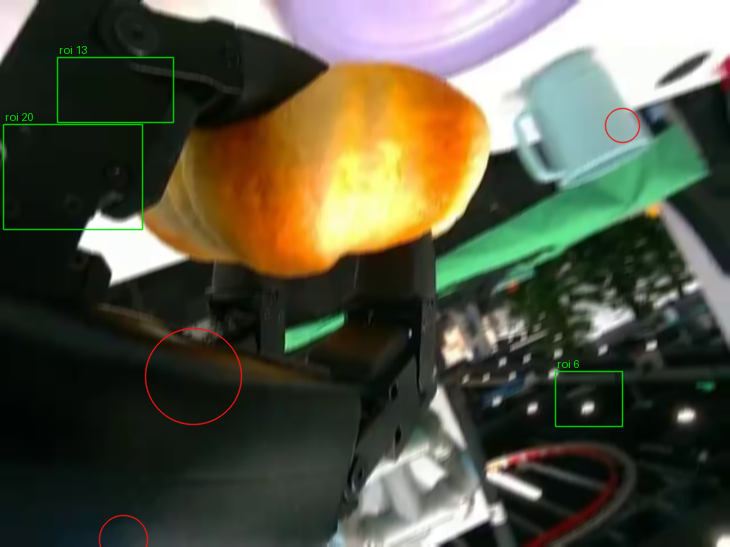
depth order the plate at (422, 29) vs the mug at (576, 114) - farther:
The mug.
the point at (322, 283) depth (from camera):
74.3 cm.
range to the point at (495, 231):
84.9 cm.
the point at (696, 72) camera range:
56.1 cm.
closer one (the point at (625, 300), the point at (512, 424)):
The point at (625, 300).
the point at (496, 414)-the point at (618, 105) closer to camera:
The point at (618, 105).
